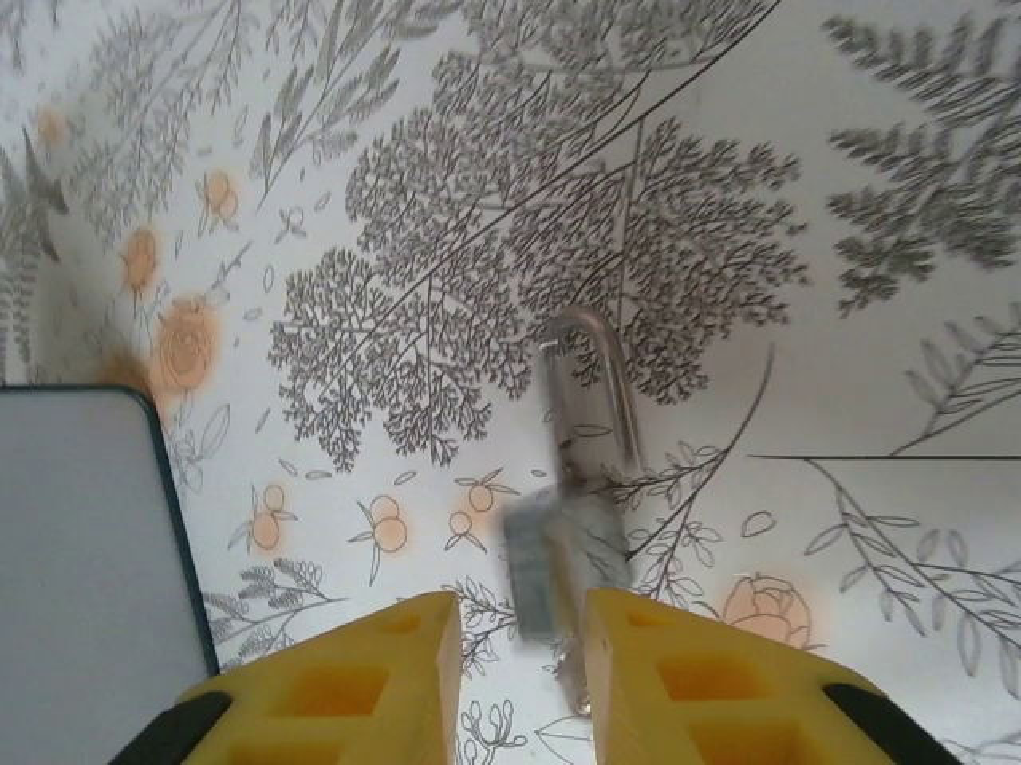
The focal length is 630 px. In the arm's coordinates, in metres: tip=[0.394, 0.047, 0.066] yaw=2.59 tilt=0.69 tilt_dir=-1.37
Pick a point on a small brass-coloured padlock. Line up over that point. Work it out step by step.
Small brass-coloured padlock: at (565, 537)
Spot straight below the gripper: (629, 552)
Gap right in the picture ≈ -0.015 m
Gap up in the picture ≈ 0.003 m
Picture right, in the arm's axes = (cos(yaw), sin(yaw)) = (cos(2.59), sin(2.59)) = (-0.852, 0.524)
Picture up, in the arm's axes = (-sin(yaw), cos(yaw)) = (-0.524, -0.852)
Move = gap right × picture right + gap up × picture up = -0.015 × (-0.852, 0.524) + 0.003 × (-0.524, -0.852) = (0.011, -0.010) m
New position = tip + move = (0.394, 0.047) + (0.011, -0.010) = (0.405, 0.037) m
Distance to move = √(0.011² + (-0.010)²) = 0.015 m
Lined up already (within 0.02 m)? 0.015 < 0.02, so yes
